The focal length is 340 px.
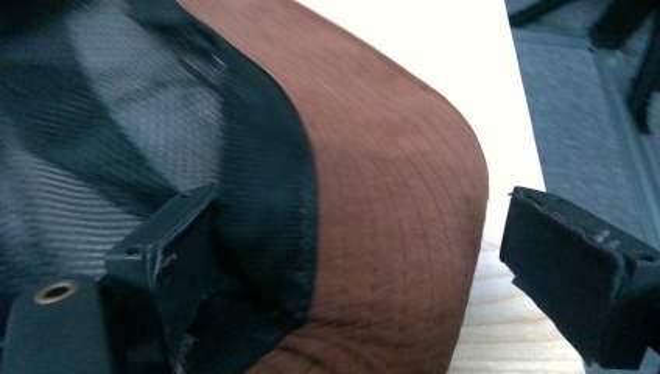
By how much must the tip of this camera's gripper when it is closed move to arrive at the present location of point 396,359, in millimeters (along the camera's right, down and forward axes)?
(15, 53, 8)

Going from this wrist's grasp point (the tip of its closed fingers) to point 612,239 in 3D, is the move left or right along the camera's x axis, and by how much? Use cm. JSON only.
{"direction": "right", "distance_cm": 4.6}

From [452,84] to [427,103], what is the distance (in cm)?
3.3

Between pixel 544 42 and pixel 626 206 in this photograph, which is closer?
pixel 626 206

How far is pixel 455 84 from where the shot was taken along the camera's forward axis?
19.5cm

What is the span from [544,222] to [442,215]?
0.207 ft

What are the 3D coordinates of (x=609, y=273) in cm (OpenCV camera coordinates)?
(5.2, 1.6, 6.2)

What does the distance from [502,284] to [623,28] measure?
1344 mm

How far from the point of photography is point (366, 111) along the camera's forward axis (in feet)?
0.555

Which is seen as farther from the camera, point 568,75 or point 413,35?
point 568,75

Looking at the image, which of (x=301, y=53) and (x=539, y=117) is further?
(x=539, y=117)

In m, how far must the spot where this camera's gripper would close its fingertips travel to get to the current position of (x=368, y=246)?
0.026

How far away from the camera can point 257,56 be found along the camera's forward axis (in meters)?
0.185

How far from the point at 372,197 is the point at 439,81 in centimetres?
9.6

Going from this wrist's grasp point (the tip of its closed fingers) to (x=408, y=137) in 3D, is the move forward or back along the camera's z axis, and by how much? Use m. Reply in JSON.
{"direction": "forward", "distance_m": 0.049}

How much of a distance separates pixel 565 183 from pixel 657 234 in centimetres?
23.0

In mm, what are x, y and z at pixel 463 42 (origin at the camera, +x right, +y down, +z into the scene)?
(85, -91, 212)

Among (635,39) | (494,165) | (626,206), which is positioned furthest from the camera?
(635,39)

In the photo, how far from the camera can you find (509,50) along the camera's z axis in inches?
8.24

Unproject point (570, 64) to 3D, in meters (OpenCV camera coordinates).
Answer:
(0.778, -0.396, 1.077)

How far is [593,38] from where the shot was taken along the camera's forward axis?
1.114 m

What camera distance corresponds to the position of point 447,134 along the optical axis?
0.164 m

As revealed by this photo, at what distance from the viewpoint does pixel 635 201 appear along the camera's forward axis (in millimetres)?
860

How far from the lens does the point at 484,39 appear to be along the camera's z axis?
0.701 feet

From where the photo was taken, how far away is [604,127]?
38.04 inches

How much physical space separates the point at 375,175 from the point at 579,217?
3.27 inches

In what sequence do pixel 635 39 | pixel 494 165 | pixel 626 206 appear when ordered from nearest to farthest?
pixel 494 165, pixel 626 206, pixel 635 39
